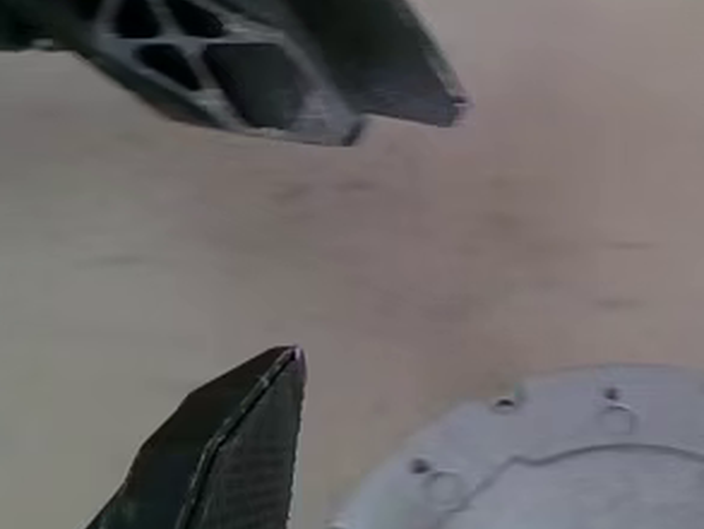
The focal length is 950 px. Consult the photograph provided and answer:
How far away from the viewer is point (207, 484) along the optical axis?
78mm

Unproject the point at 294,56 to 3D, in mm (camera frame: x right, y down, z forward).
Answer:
(-8, -31, 143)

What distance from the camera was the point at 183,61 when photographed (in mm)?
153

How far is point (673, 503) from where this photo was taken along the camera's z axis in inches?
6.13

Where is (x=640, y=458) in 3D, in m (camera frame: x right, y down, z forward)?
(0.051, 0.034, 0.164)

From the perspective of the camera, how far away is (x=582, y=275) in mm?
216

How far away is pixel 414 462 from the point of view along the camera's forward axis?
0.549 ft

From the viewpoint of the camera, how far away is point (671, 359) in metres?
0.192

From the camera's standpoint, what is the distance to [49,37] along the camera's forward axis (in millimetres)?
168

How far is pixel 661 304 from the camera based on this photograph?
204 mm

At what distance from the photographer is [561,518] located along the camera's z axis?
15.8 centimetres
